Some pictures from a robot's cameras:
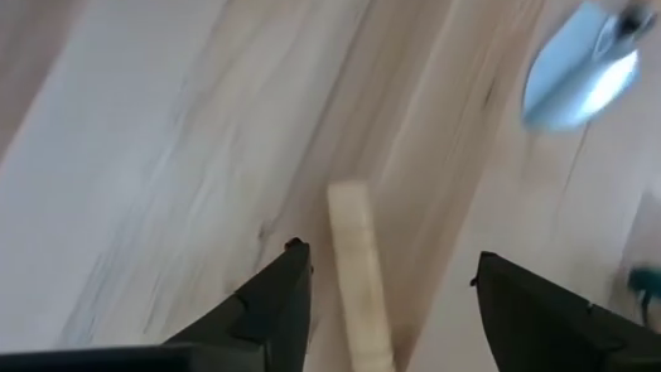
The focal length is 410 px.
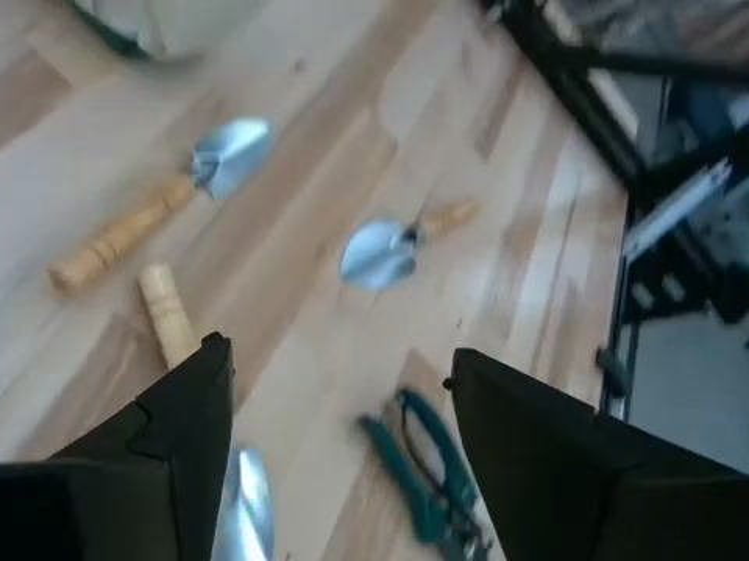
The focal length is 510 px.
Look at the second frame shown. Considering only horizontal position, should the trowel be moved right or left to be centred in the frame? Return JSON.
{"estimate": "right"}
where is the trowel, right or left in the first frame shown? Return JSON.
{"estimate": "right"}
